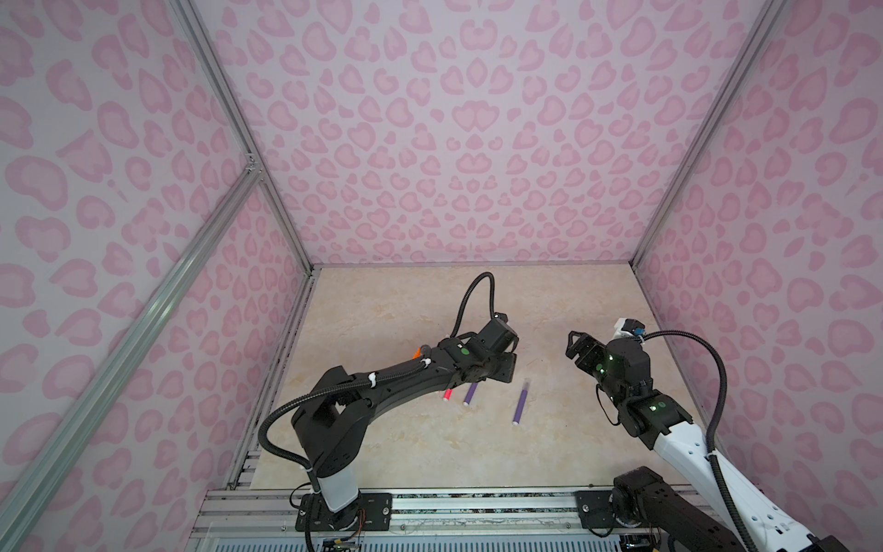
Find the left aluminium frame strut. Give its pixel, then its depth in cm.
(251, 171), 91.5 cm
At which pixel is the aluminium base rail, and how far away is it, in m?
(267, 513), 0.764 m
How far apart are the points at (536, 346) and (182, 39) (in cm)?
111.4
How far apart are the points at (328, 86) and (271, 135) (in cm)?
21.0
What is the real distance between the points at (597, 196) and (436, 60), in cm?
60.3
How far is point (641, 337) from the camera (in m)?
0.67
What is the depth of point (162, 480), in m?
0.67
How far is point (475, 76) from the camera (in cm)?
82.3
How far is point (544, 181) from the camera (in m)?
1.02
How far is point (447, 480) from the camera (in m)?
0.80
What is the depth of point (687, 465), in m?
0.51
